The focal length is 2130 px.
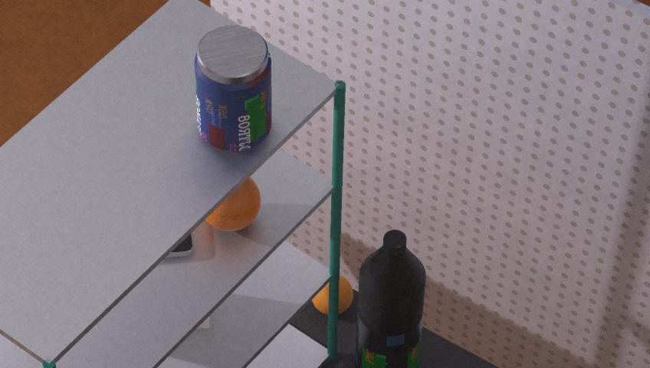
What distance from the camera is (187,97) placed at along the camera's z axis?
99.60 inches

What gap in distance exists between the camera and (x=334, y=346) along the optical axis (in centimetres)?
296.7

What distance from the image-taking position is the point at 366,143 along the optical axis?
329.3 cm

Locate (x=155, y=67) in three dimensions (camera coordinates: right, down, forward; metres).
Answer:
(-0.203, -0.140, 2.560)

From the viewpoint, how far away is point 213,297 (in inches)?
101.64

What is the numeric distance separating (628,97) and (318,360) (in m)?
0.564

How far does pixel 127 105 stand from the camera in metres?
2.521

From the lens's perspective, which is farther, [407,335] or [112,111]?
[407,335]

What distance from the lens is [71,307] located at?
2.338 m

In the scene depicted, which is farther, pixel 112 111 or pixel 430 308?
pixel 430 308

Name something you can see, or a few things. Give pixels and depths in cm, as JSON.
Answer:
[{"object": "jar", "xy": [233, 88], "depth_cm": 238.9}]

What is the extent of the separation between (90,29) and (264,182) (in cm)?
172.4

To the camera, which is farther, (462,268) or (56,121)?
(462,268)

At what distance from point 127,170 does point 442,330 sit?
1181 mm

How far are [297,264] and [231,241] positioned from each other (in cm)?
23.1

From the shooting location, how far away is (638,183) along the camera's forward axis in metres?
2.980

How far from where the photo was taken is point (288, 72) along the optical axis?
2.557 metres

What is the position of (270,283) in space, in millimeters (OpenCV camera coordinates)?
(-72, 132, 2829)
